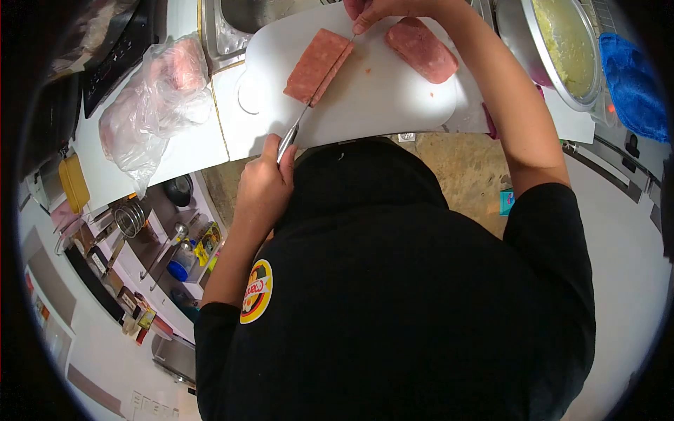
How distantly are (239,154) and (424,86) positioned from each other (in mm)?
291

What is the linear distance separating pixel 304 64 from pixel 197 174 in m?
1.38

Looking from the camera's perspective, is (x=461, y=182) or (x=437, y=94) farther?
(x=461, y=182)

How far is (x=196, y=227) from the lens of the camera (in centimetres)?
121.5

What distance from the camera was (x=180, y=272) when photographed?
0.95 m

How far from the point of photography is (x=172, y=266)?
884 millimetres

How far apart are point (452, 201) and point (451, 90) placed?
1.28m

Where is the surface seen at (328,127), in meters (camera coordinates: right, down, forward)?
(-0.024, -0.108, 0.282)

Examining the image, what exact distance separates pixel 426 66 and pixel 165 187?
1613 millimetres

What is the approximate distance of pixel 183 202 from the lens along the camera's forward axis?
1143mm

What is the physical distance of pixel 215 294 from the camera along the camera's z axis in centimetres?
26.2

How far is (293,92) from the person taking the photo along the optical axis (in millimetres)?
216

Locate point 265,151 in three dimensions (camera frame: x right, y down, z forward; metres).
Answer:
(-0.100, -0.069, 0.248)

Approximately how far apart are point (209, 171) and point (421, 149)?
138.4cm

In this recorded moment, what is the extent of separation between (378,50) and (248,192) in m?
0.25

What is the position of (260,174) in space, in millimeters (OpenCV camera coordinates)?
(-101, -38, 241)

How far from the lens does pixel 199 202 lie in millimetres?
1236

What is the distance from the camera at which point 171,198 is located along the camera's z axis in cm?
113.3

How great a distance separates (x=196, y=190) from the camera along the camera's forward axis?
1.20m
